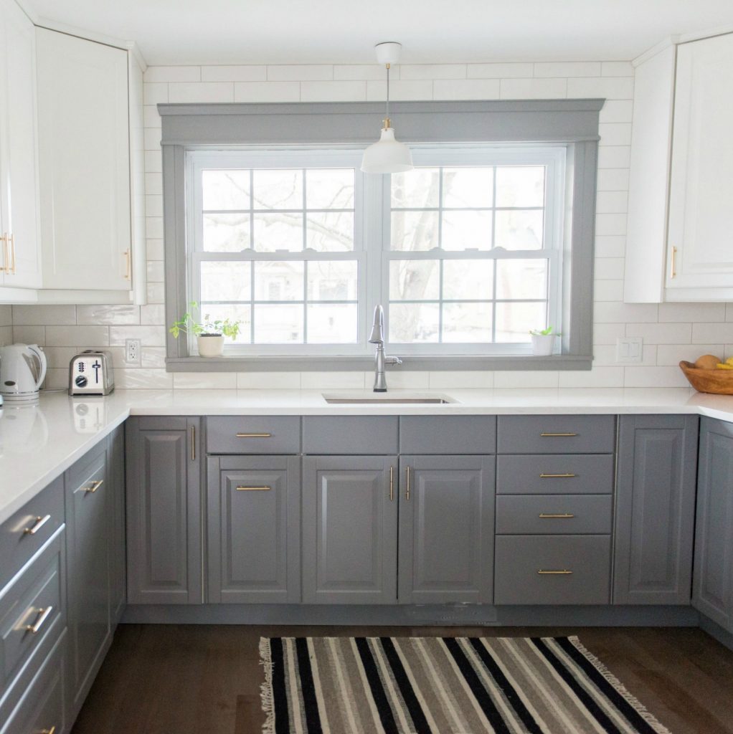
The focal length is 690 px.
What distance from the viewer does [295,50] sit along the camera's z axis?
2.92m

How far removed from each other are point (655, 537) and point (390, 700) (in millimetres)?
1225

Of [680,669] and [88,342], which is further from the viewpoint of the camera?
[88,342]

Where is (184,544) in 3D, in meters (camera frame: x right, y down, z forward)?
(-0.70, 0.69, 2.67)

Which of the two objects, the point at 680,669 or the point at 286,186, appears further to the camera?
the point at 286,186

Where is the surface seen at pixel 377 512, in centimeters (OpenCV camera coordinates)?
(4, 56, 268)

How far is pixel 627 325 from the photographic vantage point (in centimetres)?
325

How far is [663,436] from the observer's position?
8.81 feet

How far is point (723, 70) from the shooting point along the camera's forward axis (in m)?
2.74

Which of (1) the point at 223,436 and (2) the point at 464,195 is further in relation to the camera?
(2) the point at 464,195

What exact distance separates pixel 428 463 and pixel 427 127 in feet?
4.99

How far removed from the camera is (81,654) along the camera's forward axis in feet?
6.55

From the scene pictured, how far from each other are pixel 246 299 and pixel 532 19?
171 centimetres

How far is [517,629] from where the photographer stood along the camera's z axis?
2766mm

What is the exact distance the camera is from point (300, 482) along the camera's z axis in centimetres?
267

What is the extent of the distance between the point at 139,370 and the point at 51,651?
5.39ft

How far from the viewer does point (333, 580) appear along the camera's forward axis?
106 inches

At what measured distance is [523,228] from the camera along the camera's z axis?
333 centimetres

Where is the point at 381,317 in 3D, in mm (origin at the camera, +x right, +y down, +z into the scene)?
(65, -218, 3076)

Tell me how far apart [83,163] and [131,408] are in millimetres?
1007

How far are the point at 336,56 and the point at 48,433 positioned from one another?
1.97 m
